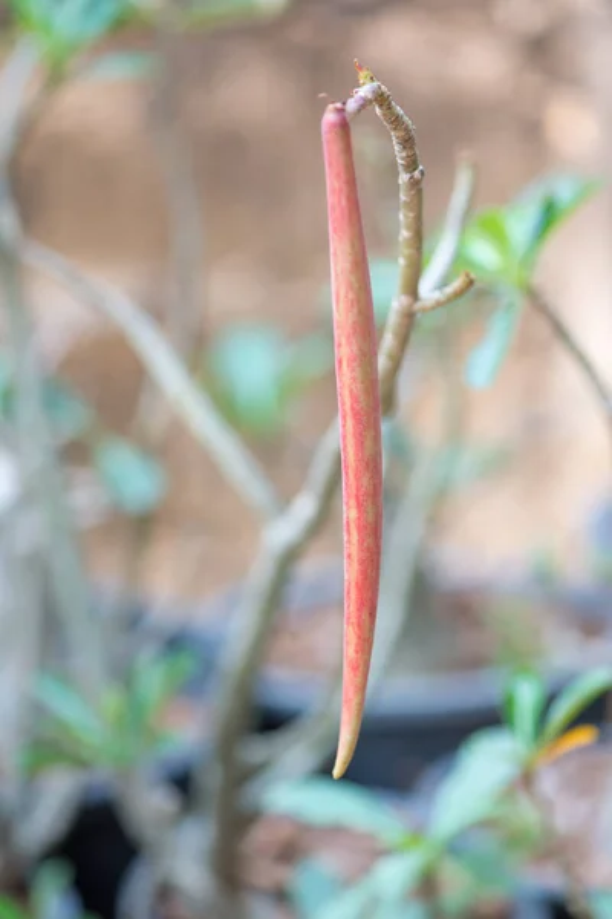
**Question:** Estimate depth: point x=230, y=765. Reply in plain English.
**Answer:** Approximately 58.7 centimetres.

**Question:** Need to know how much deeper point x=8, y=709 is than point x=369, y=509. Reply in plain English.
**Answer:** Estimated 43.9 centimetres.

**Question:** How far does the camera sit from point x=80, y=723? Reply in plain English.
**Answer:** 60.0 centimetres from the camera.

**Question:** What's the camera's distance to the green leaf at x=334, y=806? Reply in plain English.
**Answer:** The camera is 51.0 centimetres from the green leaf at x=334, y=806.

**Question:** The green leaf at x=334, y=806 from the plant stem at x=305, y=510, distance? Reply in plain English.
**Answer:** Approximately 10.6 centimetres.

